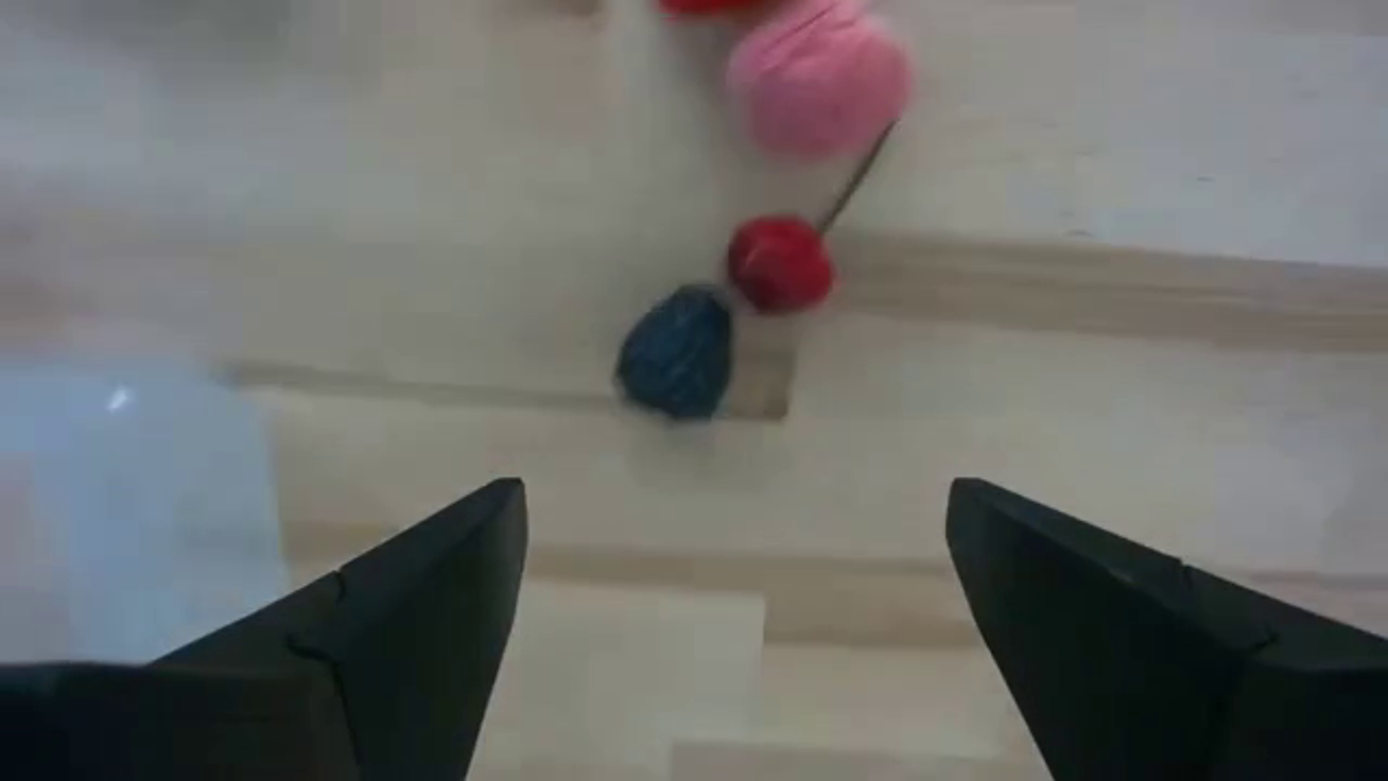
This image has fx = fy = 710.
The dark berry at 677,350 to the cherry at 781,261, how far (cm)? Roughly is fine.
3 cm
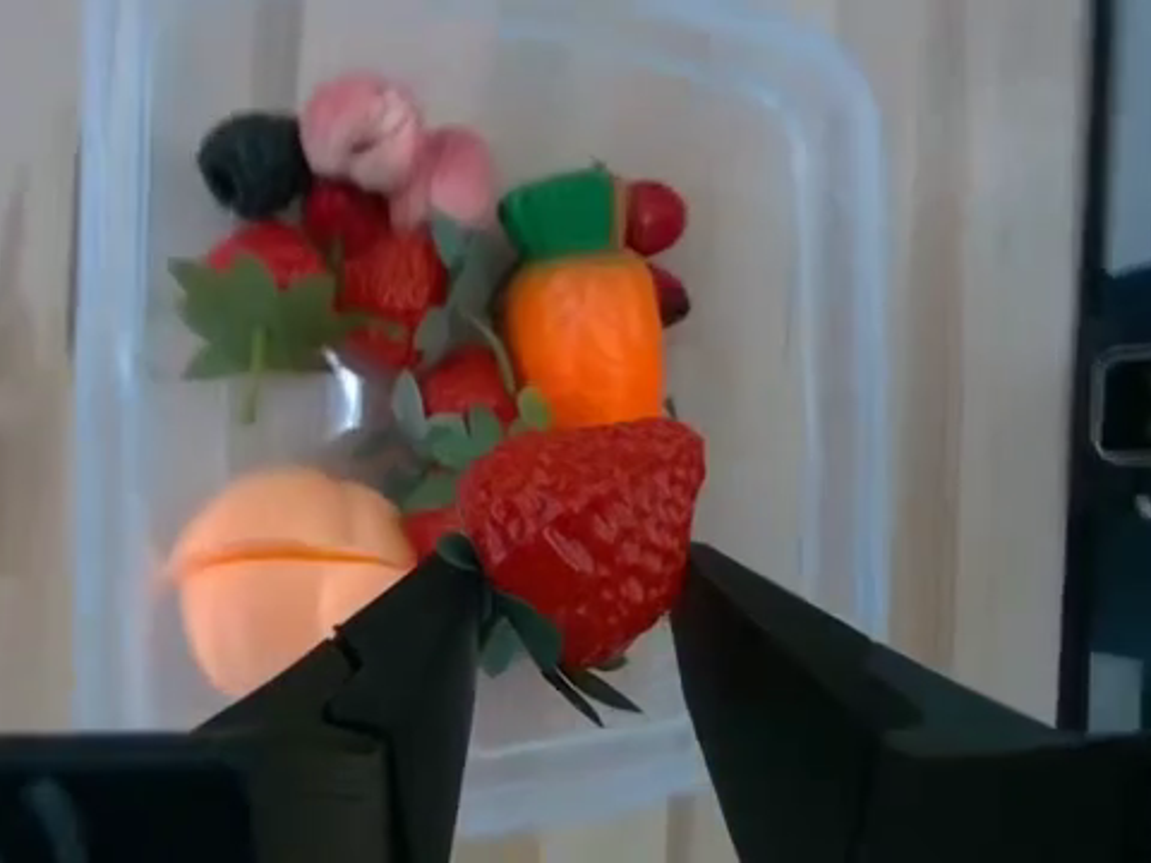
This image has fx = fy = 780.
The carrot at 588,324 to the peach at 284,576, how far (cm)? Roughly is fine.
9 cm
